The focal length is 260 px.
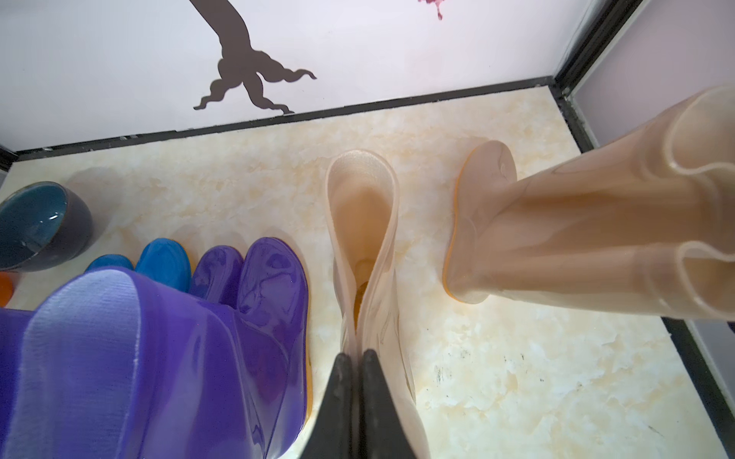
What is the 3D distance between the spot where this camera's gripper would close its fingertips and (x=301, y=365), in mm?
261

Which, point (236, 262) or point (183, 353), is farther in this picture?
point (236, 262)

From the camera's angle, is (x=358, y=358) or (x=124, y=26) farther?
(x=124, y=26)

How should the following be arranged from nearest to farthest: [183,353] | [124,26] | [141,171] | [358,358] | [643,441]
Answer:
[358,358] → [183,353] → [643,441] → [124,26] → [141,171]

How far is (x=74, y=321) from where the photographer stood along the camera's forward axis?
12.7 cm

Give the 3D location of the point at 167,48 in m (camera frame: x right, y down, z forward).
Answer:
(-0.315, -0.266, 0.426)

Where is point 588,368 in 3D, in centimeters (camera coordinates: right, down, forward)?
(28.9, 17.3, 32.2)

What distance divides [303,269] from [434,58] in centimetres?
42.7

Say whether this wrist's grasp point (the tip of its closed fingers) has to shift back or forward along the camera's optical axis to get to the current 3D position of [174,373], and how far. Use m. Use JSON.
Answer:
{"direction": "forward", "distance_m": 0.034}

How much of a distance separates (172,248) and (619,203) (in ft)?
1.701

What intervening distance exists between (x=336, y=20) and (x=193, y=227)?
40.2cm

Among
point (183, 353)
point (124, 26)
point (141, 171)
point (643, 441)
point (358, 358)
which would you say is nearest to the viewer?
point (358, 358)

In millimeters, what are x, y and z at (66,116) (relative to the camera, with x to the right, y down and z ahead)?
(-580, -192, 511)

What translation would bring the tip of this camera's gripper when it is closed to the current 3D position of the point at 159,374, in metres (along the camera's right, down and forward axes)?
(-0.094, 0.017, 0.026)

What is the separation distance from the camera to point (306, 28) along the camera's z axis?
1.386 ft

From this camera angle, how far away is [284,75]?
48.6 cm

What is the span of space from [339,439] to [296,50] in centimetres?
51.8

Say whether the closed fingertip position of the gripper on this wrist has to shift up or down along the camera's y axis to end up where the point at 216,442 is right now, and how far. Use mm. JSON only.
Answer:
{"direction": "down", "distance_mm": 76}

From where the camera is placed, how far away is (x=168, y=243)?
1.312ft

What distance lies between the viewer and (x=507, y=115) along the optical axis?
1.553 feet

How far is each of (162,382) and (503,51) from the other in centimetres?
62.8

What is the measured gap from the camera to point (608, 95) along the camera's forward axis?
0.453m

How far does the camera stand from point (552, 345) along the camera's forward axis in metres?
0.335

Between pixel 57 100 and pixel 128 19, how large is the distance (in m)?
0.247

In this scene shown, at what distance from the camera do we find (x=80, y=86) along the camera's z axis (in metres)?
0.462

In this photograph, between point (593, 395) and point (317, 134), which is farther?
point (317, 134)

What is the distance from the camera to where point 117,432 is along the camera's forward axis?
10.7 centimetres
